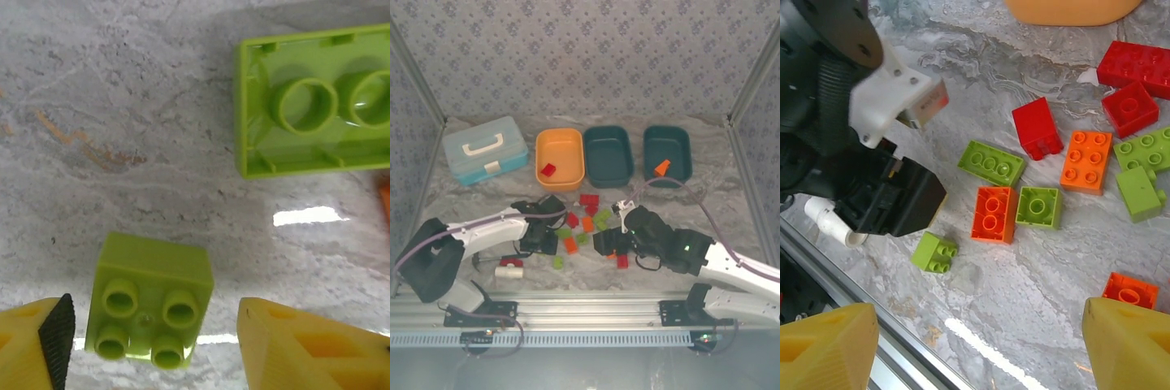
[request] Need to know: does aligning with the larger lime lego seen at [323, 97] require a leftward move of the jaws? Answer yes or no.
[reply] no
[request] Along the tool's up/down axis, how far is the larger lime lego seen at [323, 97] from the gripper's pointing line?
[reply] 6.0cm up
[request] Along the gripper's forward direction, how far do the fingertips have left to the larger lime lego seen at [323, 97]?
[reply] 0.9cm
